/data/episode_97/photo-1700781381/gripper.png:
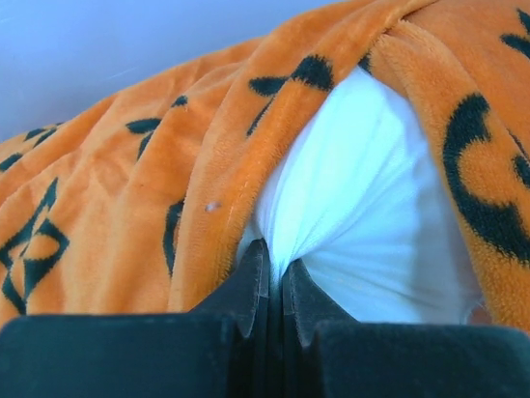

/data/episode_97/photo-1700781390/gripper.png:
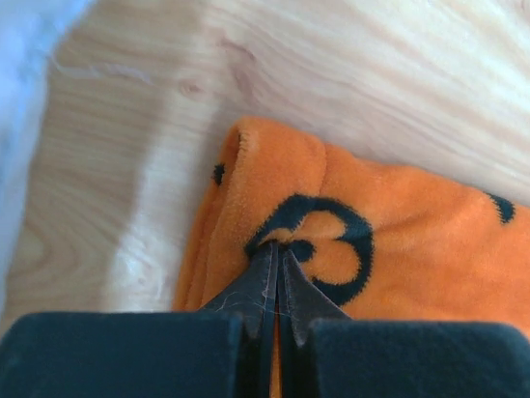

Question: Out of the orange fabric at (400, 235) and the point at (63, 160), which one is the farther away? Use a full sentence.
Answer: Given the orange fabric at (400, 235) and the point at (63, 160), the farther one from the lens is the orange fabric at (400, 235).

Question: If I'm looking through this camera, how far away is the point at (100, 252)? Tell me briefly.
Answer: The point at (100, 252) is at a depth of 5.6 inches.

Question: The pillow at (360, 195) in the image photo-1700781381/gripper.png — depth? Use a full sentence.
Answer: The pillow at (360, 195) in the image photo-1700781381/gripper.png sits 5.5 inches from the camera.

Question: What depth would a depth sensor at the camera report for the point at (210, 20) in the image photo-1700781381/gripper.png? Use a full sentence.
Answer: The distance from the camera to the point at (210, 20) in the image photo-1700781381/gripper.png is 16.7 inches.

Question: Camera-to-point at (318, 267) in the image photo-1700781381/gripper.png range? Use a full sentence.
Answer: Relative to the camera, the point at (318, 267) in the image photo-1700781381/gripper.png sits at a depth of 5.4 inches.

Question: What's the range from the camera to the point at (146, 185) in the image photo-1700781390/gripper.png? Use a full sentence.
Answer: Along the camera's viewing axis, the point at (146, 185) in the image photo-1700781390/gripper.png is 5.6 inches out.

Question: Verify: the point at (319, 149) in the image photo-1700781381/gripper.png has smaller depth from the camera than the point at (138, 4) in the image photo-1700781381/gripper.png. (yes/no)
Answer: yes

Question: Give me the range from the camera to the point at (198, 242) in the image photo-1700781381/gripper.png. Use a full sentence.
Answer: Along the camera's viewing axis, the point at (198, 242) in the image photo-1700781381/gripper.png is 5.1 inches out.

